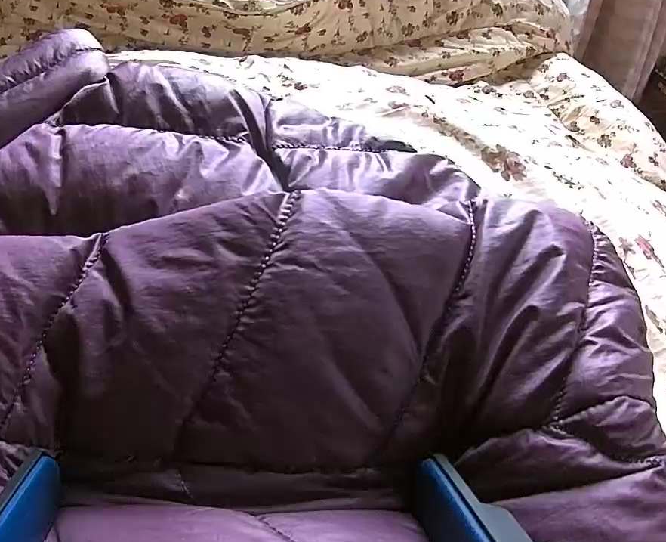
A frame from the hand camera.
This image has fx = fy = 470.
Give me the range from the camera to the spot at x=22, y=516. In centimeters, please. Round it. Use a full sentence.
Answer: The spot at x=22, y=516 sits 6 centimeters from the camera.
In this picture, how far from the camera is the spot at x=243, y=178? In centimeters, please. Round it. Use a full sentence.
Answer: The estimated depth of the spot at x=243, y=178 from the camera is 13 centimeters.
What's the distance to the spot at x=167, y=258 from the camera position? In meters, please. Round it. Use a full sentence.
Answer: From the lens, the spot at x=167, y=258 is about 0.10 meters away.
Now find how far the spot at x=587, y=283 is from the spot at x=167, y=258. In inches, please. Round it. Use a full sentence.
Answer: The spot at x=167, y=258 and the spot at x=587, y=283 sit about 4 inches from each other.
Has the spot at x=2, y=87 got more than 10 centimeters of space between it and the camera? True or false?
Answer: True
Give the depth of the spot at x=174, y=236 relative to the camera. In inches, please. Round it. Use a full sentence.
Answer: From the viewpoint of this photo, the spot at x=174, y=236 is 4 inches away.
